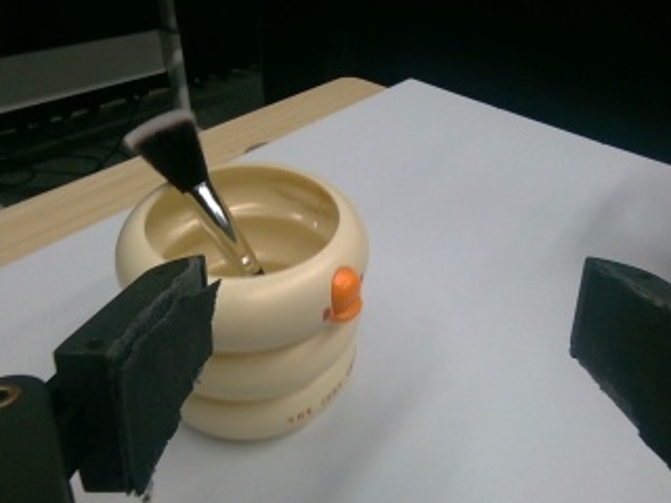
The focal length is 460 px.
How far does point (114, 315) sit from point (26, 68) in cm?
166.2

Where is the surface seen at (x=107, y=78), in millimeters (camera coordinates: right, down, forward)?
(-756, -576, 1536)

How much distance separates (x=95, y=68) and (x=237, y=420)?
162.7 centimetres

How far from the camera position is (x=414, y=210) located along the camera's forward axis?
0.37 m

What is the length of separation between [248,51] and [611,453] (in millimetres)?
2303

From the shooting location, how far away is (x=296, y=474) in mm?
208

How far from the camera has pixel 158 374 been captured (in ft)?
0.24

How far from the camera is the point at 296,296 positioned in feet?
0.54

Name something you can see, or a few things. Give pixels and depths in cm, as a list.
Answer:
- makeup brush (191,179): 19.4 cm
- cream ringed holder (254,304): 16.0 cm

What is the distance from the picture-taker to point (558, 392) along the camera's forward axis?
248 mm

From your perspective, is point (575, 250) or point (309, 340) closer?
point (309, 340)

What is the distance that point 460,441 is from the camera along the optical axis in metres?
0.22

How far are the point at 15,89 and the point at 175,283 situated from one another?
167.0 centimetres

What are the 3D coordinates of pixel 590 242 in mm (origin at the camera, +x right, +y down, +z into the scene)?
(202, -7, 352)

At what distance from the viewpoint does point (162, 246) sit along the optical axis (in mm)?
206

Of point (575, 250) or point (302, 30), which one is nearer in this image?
point (575, 250)

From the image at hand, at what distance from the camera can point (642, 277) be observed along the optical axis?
0.271 feet

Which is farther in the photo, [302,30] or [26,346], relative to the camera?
[302,30]
